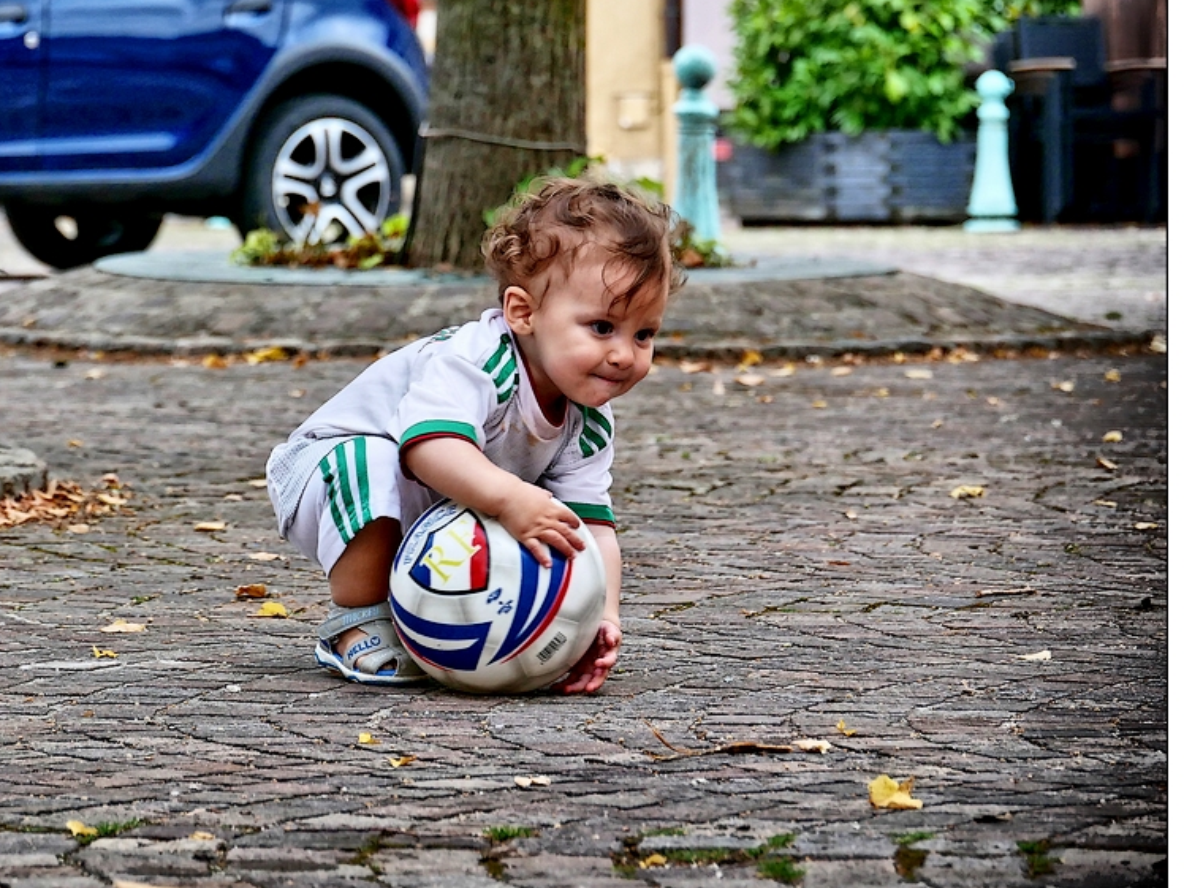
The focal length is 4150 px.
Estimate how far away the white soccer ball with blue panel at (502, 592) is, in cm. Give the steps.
Endpoints: (387, 600), (605, 600)
True size: about 31.4 cm
Size in pixels = 605 - 387 = 218 px
Depth = focal length * true size / size in pixels = 4150 * 31.4 / 218 = 597.8 cm
